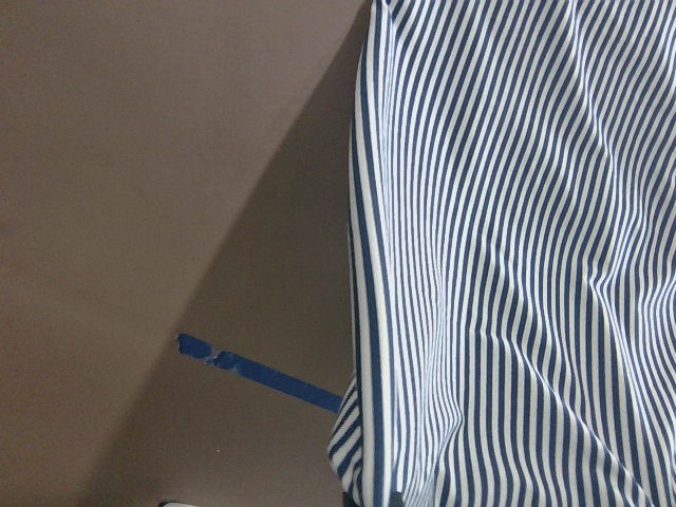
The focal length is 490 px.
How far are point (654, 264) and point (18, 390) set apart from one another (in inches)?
14.68

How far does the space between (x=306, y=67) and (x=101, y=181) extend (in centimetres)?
11.9

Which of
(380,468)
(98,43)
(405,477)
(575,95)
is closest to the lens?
(380,468)

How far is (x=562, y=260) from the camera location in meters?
0.300

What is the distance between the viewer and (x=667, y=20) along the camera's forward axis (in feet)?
0.975

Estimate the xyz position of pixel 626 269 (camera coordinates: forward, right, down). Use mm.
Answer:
(311, 183, 9)

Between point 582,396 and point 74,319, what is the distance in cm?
29.1

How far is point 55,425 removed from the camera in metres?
0.247

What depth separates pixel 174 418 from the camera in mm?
261

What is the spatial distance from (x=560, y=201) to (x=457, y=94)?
0.090 m

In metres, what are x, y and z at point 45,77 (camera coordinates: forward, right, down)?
(0.231, -0.138, -0.084)

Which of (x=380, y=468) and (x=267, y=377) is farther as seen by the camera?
(x=267, y=377)

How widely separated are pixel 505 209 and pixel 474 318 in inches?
2.63

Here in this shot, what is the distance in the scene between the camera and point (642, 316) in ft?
1.031

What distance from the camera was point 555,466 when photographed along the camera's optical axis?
0.934 feet

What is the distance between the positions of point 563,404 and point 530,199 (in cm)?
12.4

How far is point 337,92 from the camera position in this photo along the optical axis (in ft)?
0.863

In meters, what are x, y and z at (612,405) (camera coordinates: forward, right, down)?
(0.301, 0.168, 0.091)

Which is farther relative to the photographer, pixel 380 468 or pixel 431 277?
pixel 431 277

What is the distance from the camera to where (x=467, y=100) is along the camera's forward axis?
280 mm

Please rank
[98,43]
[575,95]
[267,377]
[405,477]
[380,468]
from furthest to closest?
[575,95], [267,377], [98,43], [405,477], [380,468]

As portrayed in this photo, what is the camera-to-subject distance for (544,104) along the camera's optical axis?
290 millimetres

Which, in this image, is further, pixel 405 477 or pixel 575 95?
pixel 575 95
